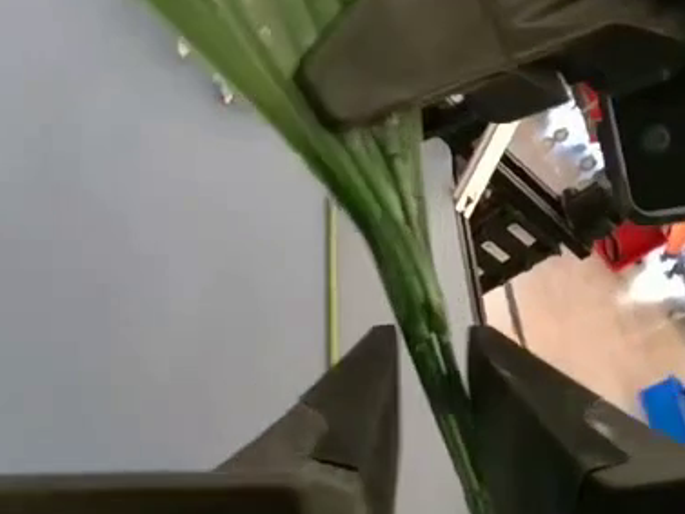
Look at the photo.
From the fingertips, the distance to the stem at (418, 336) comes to 9mm.
